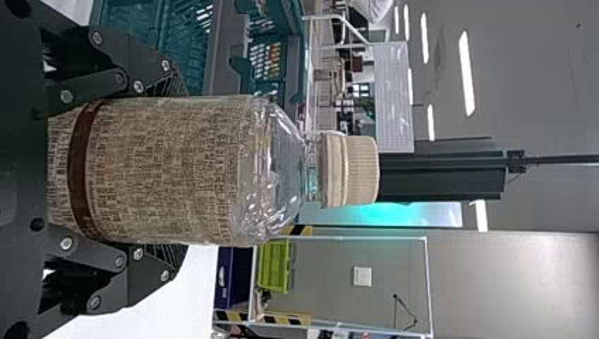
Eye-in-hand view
Need to know the nearer one: the spot at (380, 137) or the spot at (462, 280). The closer one is the spot at (380, 137).
which of the spot at (493, 274) and the spot at (421, 50) does the camera see from farther away The spot at (421, 50), by depth.
the camera and the spot at (427, 195) less than 80 cm apart? No
